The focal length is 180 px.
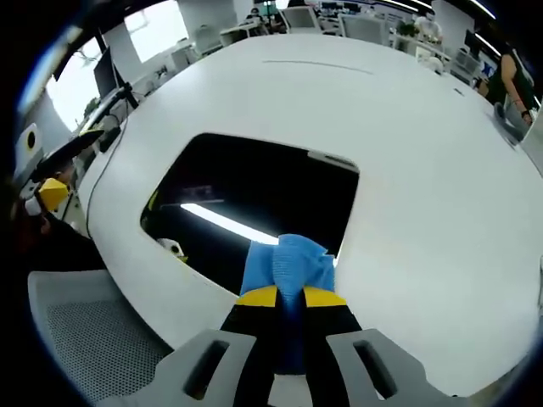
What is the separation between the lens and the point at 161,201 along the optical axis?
7.19 inches

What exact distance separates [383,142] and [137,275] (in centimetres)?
34.0

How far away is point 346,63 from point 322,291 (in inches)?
20.00

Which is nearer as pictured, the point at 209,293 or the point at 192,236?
the point at 209,293

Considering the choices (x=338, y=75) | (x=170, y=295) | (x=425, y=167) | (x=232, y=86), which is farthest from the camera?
(x=232, y=86)

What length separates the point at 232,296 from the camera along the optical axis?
0.429ft

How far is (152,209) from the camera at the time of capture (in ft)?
0.59

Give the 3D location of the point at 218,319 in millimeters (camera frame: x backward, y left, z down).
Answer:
(-124, 55, 96)

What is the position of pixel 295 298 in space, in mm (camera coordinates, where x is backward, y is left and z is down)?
(-97, -8, 55)

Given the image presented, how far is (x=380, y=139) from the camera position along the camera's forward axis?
0.628ft

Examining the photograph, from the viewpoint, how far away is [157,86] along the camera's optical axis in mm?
2899

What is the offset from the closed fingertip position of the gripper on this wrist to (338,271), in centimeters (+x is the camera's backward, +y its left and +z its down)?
(-0.5, -3.4, -0.3)

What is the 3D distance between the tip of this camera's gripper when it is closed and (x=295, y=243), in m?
0.03

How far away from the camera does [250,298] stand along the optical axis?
87 millimetres

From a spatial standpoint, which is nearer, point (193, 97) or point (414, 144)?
point (414, 144)

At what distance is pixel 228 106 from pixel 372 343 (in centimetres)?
33.9

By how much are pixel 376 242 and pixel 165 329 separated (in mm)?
220

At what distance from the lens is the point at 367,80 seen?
27.7cm

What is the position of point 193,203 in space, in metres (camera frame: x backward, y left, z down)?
(-0.174, 0.096, -0.005)

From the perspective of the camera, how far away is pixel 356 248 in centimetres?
13.9

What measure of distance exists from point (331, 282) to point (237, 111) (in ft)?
0.88

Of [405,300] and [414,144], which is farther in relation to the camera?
[414,144]

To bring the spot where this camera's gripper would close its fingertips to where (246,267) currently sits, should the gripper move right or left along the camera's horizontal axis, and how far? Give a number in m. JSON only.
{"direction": "left", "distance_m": 0.038}

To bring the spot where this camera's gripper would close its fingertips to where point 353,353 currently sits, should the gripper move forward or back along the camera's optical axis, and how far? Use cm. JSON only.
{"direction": "back", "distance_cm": 8.4}

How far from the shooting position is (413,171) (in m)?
0.17

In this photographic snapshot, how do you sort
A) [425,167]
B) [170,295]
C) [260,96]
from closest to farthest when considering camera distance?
1. [170,295]
2. [425,167]
3. [260,96]

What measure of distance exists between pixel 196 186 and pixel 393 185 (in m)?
0.21
